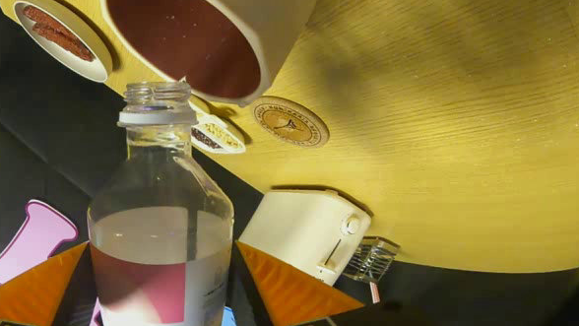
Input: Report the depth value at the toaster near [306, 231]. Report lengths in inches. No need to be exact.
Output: That's 19 in.
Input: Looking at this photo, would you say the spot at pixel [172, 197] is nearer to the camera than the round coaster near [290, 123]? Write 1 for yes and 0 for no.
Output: 1
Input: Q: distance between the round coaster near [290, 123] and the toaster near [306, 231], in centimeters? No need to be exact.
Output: approx 19 cm
